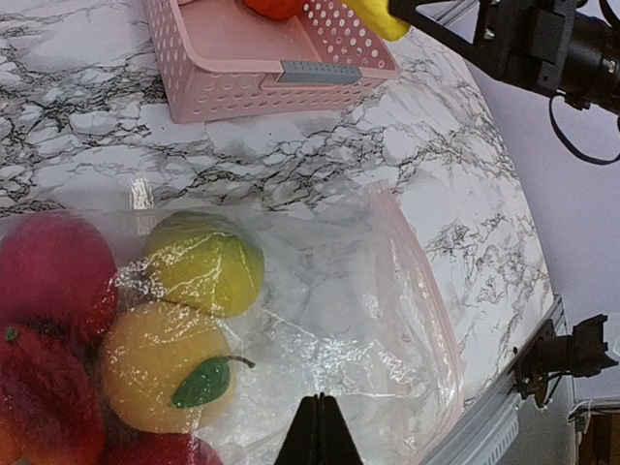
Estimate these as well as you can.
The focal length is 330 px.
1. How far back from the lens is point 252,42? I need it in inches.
Estimated at 11.8 inches.
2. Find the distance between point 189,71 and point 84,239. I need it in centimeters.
Roughly 11.8 centimeters.
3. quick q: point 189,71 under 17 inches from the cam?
Yes.
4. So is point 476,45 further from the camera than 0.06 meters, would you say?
Yes.
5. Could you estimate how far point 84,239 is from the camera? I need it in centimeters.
That's 12.9 centimeters.
